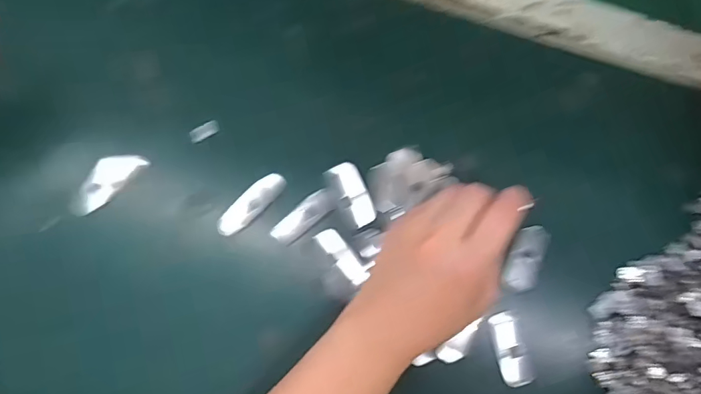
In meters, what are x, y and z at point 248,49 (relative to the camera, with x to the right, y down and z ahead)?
(-0.082, -0.119, 0.375)

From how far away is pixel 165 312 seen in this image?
13.04 inches

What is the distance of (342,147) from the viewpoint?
38.1 cm

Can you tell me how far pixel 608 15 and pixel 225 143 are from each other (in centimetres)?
32.5

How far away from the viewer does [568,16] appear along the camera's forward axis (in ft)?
1.248

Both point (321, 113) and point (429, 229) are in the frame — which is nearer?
point (429, 229)

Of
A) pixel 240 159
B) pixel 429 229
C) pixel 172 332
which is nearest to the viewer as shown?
pixel 429 229

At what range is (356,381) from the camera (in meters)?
0.276

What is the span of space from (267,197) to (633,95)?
29.9 cm

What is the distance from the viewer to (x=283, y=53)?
1.240 feet

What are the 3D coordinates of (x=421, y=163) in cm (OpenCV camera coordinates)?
(5.5, -2.6, 35.9)

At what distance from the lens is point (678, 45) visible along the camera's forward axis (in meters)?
0.372

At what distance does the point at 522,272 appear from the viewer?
0.340m

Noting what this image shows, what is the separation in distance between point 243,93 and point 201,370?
0.212 metres

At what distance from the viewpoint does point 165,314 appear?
1.086ft

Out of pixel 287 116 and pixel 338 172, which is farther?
pixel 287 116

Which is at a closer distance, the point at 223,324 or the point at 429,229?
the point at 429,229

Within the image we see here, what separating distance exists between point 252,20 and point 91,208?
0.191 metres

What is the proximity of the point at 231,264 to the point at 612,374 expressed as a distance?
282mm

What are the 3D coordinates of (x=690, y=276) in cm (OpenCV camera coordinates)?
(24.7, 5.8, 33.7)

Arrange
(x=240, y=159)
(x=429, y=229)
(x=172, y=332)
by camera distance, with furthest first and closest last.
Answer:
1. (x=240, y=159)
2. (x=172, y=332)
3. (x=429, y=229)

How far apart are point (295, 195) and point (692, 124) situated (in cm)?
31.4

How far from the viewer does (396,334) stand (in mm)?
268
